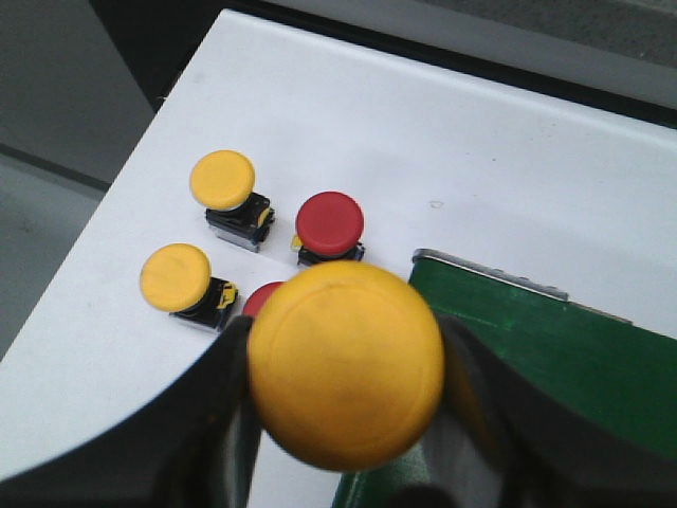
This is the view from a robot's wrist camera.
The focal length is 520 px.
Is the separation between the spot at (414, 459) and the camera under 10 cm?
No.
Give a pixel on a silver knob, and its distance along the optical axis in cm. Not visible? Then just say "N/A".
N/A
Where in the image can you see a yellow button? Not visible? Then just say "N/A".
(346, 360)
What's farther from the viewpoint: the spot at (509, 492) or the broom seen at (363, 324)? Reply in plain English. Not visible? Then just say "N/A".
N/A
